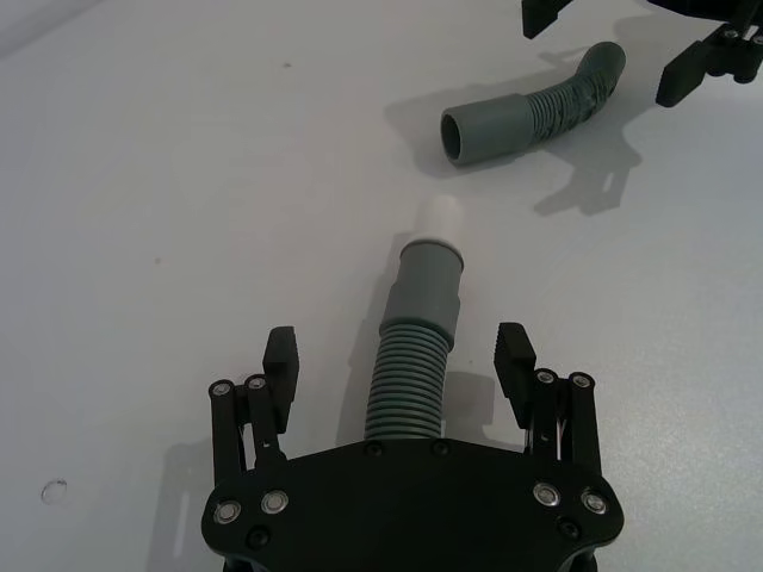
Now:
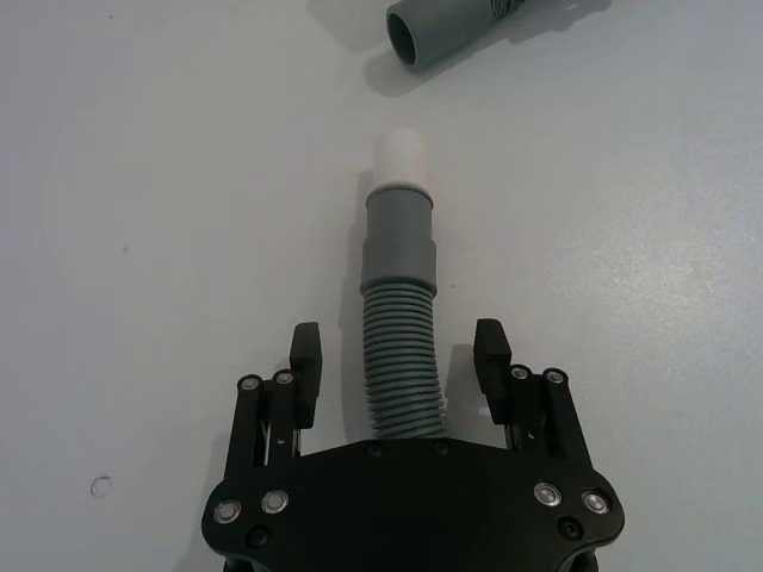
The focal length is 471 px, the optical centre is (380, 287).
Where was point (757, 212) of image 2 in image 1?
out of view
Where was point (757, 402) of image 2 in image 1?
out of view
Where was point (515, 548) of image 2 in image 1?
on the gripper
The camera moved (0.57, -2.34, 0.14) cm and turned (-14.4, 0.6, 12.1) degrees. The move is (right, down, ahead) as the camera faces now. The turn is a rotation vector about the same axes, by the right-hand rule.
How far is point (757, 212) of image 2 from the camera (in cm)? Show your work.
Same point in image 1: out of view, so can't triangulate
Depth by eye ≈ 19.7 cm
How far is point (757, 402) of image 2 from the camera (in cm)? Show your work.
Same point in image 1: out of view, so can't triangulate
Depth by eye ≈ 16.1 cm
